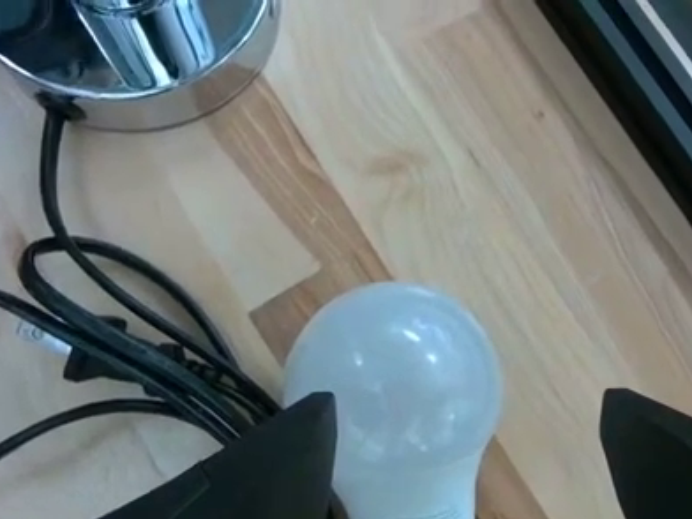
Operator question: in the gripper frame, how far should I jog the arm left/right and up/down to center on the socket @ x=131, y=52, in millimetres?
102 mm to the left, then 69 mm up
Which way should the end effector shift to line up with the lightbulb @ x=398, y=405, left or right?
left
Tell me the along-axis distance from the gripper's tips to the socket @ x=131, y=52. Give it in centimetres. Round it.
approx. 10 cm
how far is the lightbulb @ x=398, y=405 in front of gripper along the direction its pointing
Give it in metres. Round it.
approx. 0.02 m
